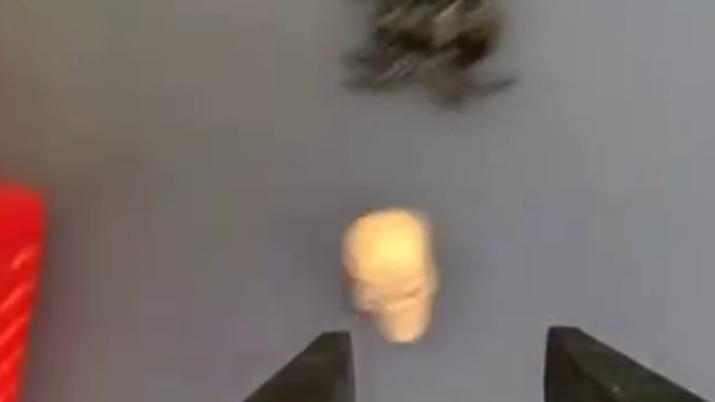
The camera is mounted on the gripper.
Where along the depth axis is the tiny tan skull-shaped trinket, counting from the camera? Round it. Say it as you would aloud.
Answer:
Thirteen centimetres
